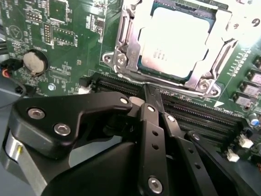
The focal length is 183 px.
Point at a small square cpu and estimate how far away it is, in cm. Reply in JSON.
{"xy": [178, 43], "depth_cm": 13.0}
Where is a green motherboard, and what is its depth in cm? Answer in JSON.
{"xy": [53, 27], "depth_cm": 15.0}
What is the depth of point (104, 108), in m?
0.10
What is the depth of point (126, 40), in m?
0.14
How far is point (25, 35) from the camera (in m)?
0.16
